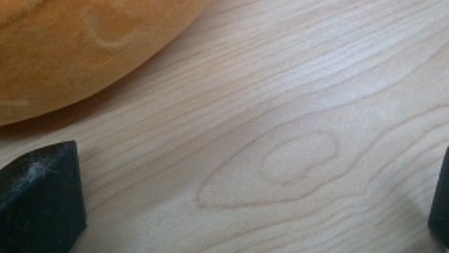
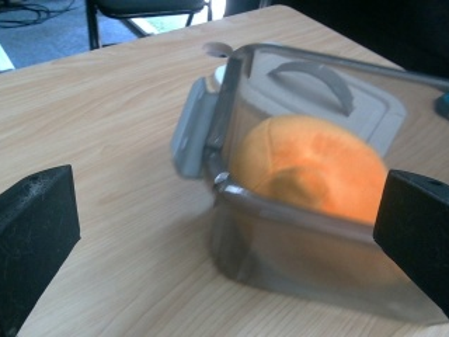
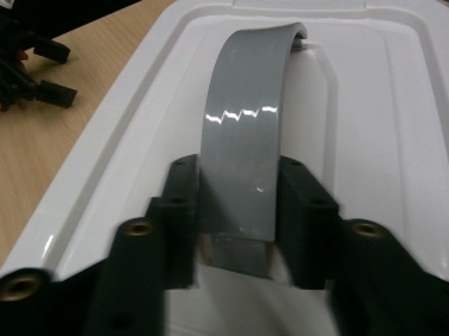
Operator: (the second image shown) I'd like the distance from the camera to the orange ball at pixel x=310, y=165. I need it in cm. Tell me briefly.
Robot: Depth: 18.4 cm.
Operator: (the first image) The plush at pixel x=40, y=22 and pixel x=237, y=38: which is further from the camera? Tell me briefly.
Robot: Pixel x=237, y=38 is further away.
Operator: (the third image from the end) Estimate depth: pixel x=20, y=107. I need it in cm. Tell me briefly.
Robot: It's roughly 8.1 cm from the lens.
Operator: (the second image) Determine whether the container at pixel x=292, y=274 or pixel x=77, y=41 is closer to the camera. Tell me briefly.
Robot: The container at pixel x=292, y=274 is nearer.
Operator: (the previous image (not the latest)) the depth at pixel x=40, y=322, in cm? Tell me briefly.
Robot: 20.5 cm or so.
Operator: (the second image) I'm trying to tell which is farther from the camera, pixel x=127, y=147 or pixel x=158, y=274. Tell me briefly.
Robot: Pixel x=127, y=147 is the more distant one.
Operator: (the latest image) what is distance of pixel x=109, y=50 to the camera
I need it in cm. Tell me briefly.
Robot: Depth: 41.2 cm.
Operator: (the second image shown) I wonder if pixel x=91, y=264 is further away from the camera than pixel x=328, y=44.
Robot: nope
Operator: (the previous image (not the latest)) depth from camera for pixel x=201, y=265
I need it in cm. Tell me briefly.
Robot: Approximately 25.3 cm.
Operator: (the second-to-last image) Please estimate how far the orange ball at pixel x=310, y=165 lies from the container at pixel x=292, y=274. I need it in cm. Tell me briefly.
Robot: approx 8.3 cm
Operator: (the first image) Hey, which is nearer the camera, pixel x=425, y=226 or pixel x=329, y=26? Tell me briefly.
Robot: Pixel x=425, y=226, I think.
